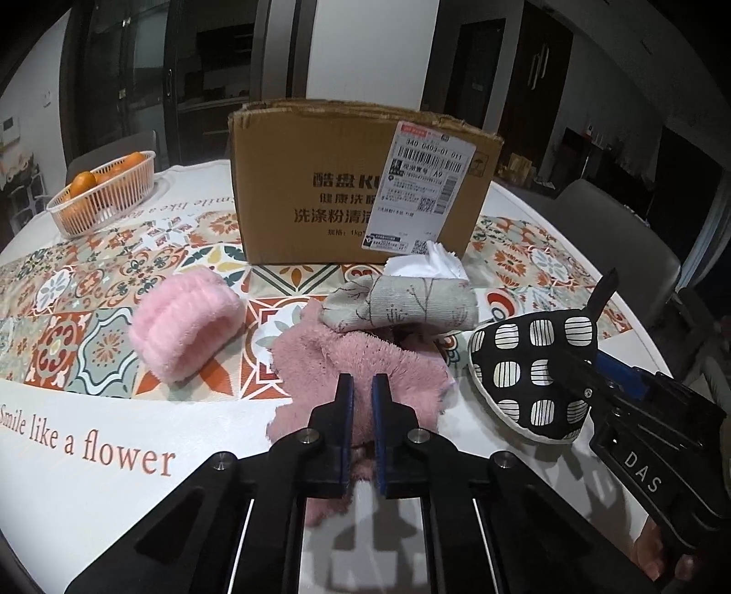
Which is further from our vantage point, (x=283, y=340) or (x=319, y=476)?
(x=283, y=340)

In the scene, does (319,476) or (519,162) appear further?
(519,162)

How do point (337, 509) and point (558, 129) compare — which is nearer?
point (337, 509)

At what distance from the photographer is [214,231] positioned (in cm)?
30.2

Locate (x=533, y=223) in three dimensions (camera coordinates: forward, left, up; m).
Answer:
(0.461, -0.339, 0.172)

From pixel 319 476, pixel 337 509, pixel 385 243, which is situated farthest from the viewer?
pixel 385 243

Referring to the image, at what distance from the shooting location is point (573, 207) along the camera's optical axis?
1.536ft

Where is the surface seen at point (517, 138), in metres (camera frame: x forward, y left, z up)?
(1.949, -1.446, 1.597)

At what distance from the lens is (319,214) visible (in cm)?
23.0

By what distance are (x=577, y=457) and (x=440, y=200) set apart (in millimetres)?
253

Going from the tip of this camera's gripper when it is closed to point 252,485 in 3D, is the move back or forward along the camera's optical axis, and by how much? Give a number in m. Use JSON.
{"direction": "back", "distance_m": 0.068}

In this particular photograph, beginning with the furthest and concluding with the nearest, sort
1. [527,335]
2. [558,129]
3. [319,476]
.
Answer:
[558,129] → [527,335] → [319,476]

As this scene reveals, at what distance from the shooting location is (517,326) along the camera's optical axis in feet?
0.521

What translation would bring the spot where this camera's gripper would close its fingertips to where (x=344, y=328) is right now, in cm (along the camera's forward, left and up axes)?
(1.6, 0.9, 2.5)

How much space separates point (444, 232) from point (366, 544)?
0.263 metres

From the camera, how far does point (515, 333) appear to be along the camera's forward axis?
159mm

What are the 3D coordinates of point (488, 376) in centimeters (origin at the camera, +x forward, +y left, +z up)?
(16.6, -8.2, -4.3)

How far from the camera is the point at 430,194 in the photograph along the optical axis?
8.97 inches

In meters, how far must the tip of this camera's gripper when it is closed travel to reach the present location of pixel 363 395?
0.007

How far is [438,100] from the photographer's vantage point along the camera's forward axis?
2.673 meters

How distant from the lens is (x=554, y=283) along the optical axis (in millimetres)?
316

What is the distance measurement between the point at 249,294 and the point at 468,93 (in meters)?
3.358

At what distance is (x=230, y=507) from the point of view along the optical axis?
0.175 feet

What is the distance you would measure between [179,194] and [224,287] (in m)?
0.356

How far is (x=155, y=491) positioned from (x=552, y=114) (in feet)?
10.623

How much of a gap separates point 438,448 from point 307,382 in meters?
0.094

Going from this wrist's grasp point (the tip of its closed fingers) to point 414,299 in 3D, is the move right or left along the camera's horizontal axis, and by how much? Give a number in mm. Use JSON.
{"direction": "right", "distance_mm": 26}
